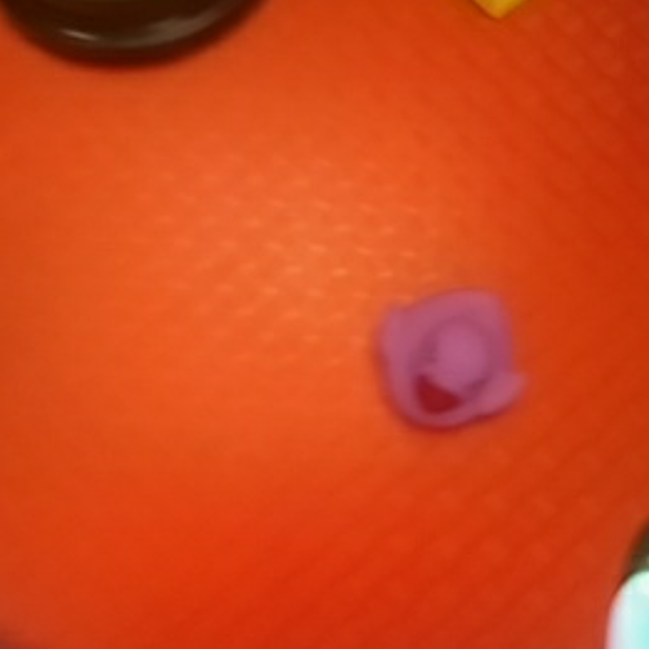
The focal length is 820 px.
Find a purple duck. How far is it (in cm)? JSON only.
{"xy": [451, 361], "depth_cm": 23.0}
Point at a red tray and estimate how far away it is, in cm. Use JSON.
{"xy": [304, 63], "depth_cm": 25.2}
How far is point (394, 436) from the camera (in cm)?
23.7
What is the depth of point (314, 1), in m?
0.255
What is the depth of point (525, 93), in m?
0.252
